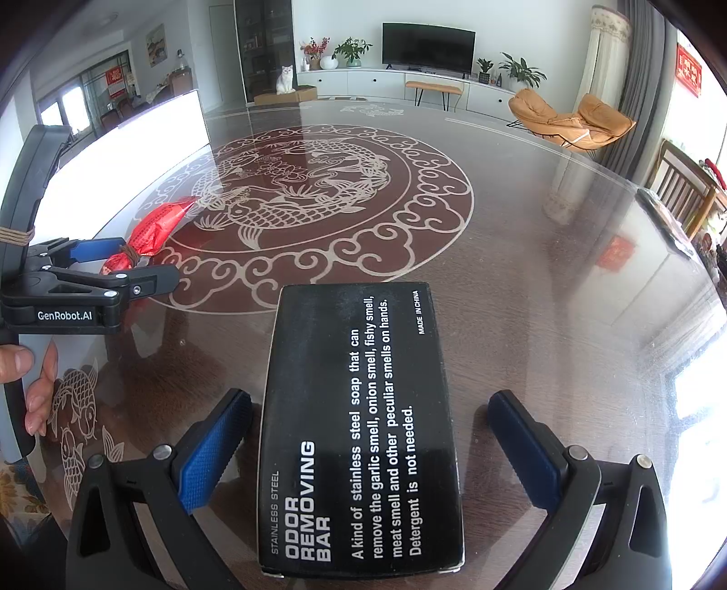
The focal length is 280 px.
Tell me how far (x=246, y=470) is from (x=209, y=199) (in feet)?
0.780

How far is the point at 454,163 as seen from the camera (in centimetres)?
25.7

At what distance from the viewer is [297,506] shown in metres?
0.067

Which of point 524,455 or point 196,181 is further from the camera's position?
point 196,181

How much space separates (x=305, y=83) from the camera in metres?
2.252

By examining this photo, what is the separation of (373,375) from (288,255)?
105 mm

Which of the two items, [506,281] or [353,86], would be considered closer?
[506,281]

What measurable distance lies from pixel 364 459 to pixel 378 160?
26.5 cm

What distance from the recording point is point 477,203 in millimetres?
210

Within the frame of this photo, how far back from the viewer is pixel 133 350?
0.127 metres

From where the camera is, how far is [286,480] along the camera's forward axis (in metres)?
0.073

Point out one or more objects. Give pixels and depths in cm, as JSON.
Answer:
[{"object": "black box", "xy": [358, 435], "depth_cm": 8.4}]

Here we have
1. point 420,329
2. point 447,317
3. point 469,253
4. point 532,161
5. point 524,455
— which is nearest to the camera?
point 524,455

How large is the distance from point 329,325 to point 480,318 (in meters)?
0.081

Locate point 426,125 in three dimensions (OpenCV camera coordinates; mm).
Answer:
(88, -279, 345)

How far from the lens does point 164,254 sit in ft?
0.583

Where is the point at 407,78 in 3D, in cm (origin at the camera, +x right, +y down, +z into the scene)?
(37.7, -220.1, 194.0)

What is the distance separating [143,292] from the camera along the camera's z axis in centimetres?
12.4
